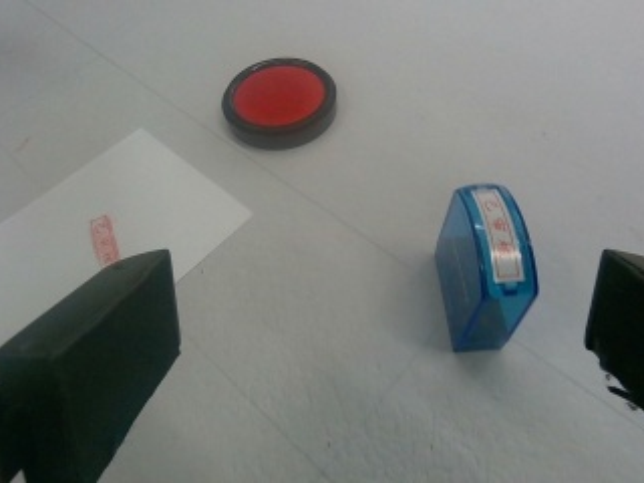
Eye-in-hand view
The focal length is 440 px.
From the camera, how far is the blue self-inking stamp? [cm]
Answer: About 14.2 centimetres.
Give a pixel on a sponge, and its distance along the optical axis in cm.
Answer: The camera can't see the sponge from here.
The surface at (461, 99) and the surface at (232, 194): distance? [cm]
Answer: About 14.9 centimetres.
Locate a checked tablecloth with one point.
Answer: I can't tell, because I don't see any checked tablecloth.
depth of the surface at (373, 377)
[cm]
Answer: About 18.1 centimetres.
